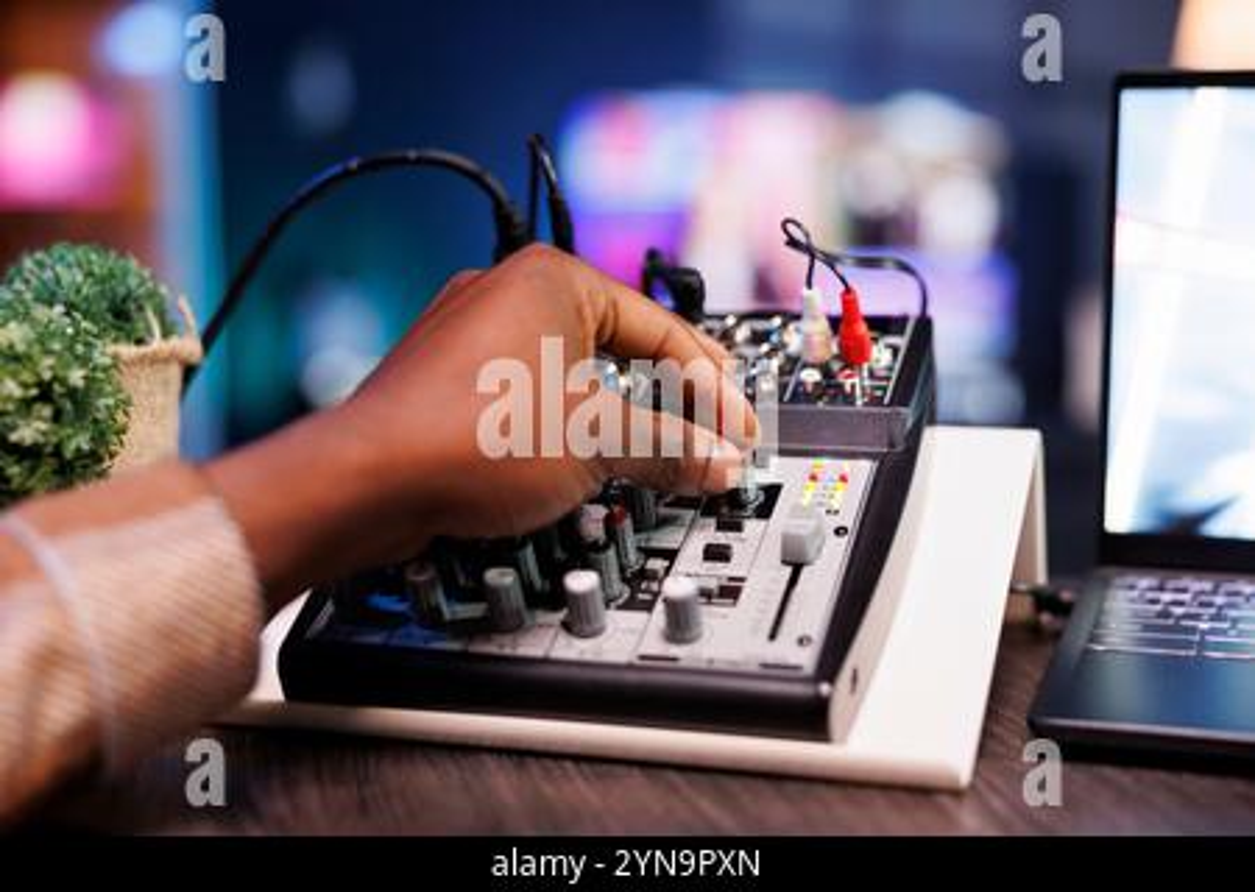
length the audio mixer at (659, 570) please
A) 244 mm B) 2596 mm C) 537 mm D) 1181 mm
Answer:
A
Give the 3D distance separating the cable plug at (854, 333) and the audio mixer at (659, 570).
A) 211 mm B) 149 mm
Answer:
B
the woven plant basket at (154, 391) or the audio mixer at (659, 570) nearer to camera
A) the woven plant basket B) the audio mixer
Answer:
B
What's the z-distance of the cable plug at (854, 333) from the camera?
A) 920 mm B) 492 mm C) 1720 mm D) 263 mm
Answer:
A
